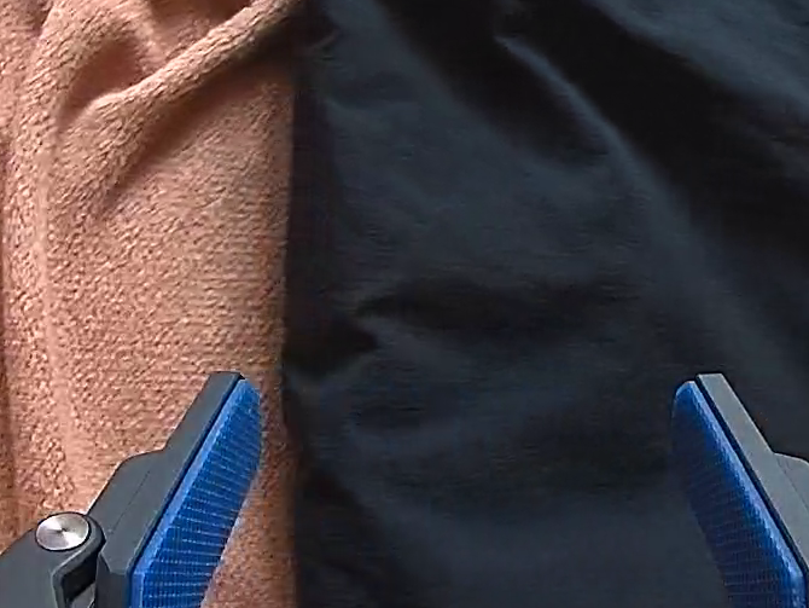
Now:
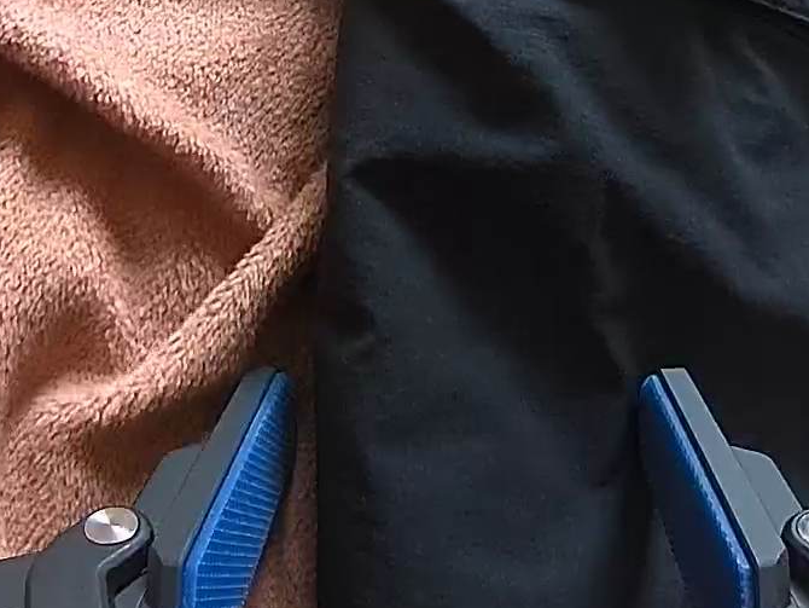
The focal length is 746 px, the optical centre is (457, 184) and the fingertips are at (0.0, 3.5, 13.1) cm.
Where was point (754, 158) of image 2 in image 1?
out of view
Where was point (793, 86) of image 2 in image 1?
out of view
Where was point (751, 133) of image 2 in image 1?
out of view
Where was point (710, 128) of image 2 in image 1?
out of view
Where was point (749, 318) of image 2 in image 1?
[641, 52]
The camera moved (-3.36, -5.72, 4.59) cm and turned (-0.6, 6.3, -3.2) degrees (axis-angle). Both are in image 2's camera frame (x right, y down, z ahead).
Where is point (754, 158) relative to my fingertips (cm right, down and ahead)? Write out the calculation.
Same point in image 1: out of view, so can't triangulate
Depth by eye ~ 14.0 cm
Right of the camera ~ 5.9 cm
Down from the camera ~ -0.5 cm
From the fingertips = (right, down, depth) - fingertips = (5.9, -0.5, 14.0) - (0.0, 3.5, 13.1) = (5.9, -4.0, 0.9) cm
Between the fingers? no
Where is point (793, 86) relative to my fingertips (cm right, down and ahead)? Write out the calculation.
Same point in image 1: out of view, so can't triangulate
Depth by eye ~ 15.1 cm
Right of the camera ~ 7.4 cm
Down from the camera ~ -2.2 cm
From the fingertips = (right, down, depth) - fingertips = (7.4, -2.2, 15.1) - (0.0, 3.5, 13.1) = (7.4, -5.7, 2.0) cm
Between the fingers? no
